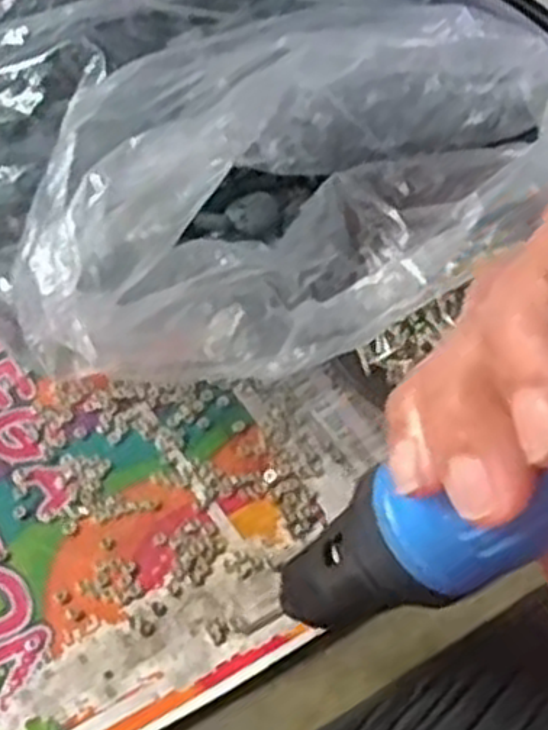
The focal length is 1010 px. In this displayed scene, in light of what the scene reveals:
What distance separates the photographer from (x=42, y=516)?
0.31 metres

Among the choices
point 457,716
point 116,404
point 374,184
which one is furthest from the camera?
point 374,184

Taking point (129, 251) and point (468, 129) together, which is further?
point (468, 129)

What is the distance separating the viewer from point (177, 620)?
11.40 inches

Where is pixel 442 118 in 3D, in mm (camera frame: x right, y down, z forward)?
(61, -90, 386)

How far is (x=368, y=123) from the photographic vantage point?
376 millimetres

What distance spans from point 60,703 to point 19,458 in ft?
0.27

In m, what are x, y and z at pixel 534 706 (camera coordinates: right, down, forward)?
(0.069, 0.091, 0.271)

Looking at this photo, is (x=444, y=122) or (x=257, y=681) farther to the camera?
(x=444, y=122)

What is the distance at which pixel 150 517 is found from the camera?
0.31m

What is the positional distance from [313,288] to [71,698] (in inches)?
5.93

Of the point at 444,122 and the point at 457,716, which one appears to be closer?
the point at 457,716

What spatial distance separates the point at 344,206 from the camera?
360 millimetres

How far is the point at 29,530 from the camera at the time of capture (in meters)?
0.30

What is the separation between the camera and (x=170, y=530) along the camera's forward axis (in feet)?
1.00

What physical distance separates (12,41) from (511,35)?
0.18 metres

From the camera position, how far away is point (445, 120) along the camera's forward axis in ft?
1.27

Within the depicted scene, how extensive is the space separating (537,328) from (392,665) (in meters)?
0.15

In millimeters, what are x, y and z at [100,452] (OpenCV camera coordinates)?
(-56, 28, 321)

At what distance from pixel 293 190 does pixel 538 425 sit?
22.8 centimetres

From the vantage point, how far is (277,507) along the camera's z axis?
0.32 meters

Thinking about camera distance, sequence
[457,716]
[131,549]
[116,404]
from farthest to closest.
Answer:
[116,404], [131,549], [457,716]

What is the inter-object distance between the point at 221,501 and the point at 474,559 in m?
0.12
